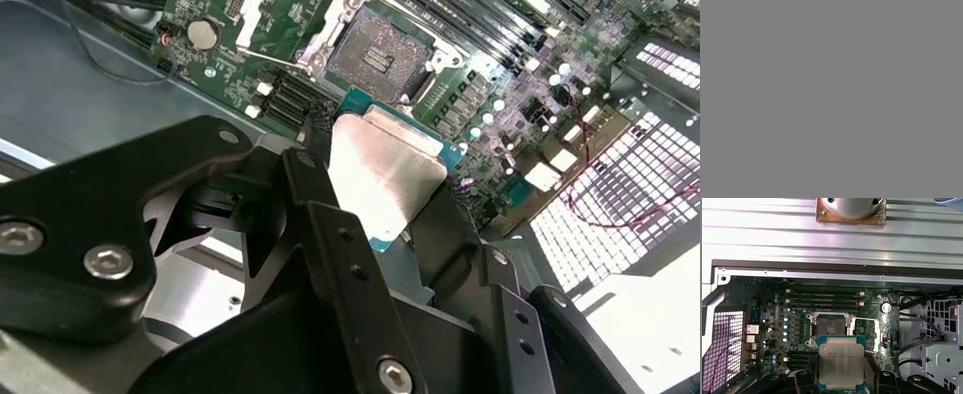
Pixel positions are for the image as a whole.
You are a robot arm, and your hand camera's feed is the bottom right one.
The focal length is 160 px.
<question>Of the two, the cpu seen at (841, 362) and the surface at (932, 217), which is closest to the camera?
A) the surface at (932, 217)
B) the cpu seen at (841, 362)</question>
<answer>B</answer>
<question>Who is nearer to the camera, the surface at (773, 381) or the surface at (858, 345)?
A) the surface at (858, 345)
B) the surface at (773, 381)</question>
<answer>B</answer>
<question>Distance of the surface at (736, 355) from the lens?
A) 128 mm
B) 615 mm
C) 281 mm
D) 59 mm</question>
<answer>C</answer>
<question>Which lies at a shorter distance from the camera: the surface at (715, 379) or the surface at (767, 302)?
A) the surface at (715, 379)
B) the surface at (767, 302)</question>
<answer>A</answer>
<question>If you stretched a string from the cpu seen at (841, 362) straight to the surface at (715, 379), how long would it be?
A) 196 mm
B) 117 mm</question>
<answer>A</answer>
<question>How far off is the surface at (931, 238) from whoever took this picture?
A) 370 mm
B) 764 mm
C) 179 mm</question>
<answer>A</answer>
